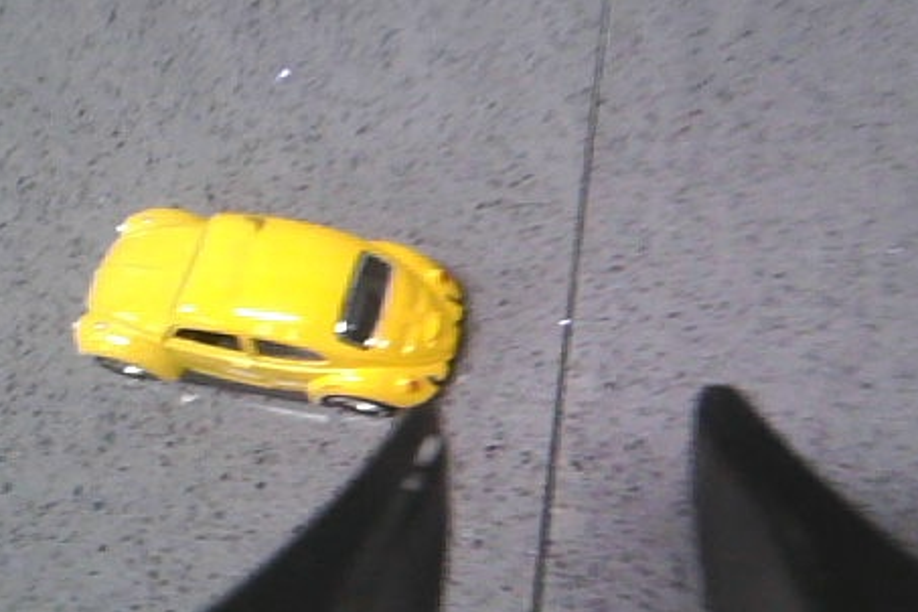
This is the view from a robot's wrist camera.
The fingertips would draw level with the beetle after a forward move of 136 mm.
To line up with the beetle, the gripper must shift left.
